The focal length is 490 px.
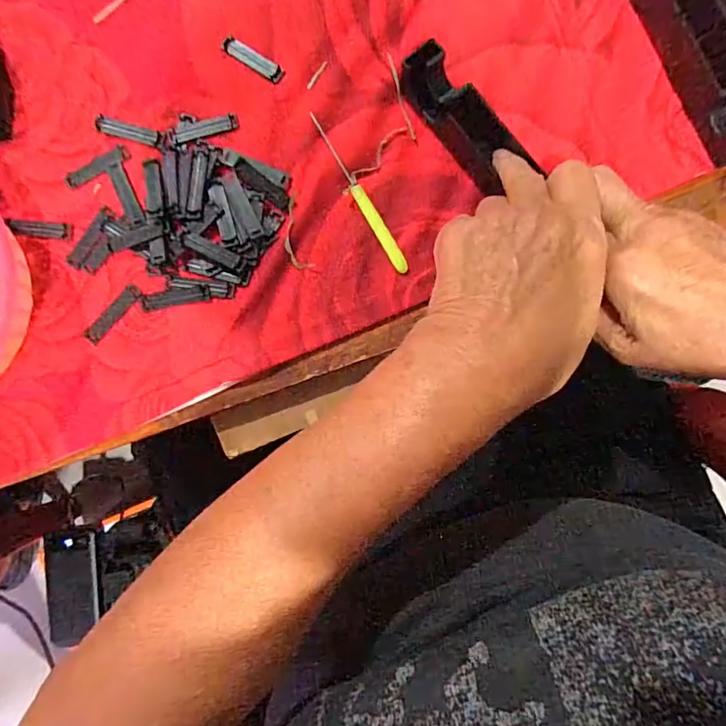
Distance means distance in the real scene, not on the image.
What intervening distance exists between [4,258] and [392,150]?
0.24 m

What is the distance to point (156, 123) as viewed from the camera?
325 millimetres

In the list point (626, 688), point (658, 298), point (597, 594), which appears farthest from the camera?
point (658, 298)

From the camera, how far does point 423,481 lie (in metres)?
0.20

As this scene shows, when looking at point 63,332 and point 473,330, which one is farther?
point 63,332

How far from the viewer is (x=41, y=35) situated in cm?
32.7

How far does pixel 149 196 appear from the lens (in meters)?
0.32

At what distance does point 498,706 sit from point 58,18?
465 mm

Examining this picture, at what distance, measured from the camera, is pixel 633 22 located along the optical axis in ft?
1.05

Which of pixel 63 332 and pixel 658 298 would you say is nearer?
pixel 658 298

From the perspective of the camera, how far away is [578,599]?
0.21 m

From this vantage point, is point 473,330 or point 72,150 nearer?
point 473,330

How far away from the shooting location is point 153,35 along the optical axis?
0.33 metres

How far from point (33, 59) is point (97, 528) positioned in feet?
1.82

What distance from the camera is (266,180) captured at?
320 mm

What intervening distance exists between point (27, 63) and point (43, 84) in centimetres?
1.6

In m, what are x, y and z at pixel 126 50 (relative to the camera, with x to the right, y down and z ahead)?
(-0.159, -0.210, 0.330)

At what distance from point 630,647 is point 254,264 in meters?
0.28

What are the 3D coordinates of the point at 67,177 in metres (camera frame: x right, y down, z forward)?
(-0.196, -0.123, 0.325)

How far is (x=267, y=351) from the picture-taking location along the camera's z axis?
0.32 meters

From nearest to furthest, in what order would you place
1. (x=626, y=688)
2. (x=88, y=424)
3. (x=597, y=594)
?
(x=626, y=688) → (x=597, y=594) → (x=88, y=424)

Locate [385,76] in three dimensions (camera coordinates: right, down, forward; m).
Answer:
(0.015, -0.189, 0.322)

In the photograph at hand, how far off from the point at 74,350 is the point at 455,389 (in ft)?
0.85
